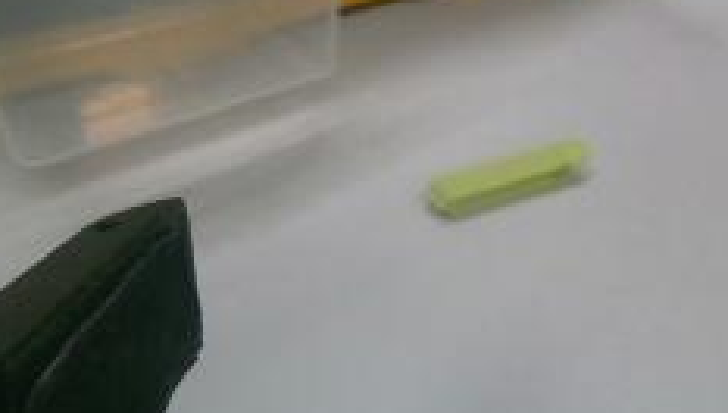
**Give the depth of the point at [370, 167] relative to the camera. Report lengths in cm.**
26.2 cm

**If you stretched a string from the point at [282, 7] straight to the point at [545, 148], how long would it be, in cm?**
10.9 cm

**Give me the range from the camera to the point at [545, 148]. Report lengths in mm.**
255 mm

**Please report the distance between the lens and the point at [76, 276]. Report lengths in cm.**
7.6 cm

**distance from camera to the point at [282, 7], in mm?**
232 mm

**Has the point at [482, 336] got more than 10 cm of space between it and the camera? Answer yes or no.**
Yes

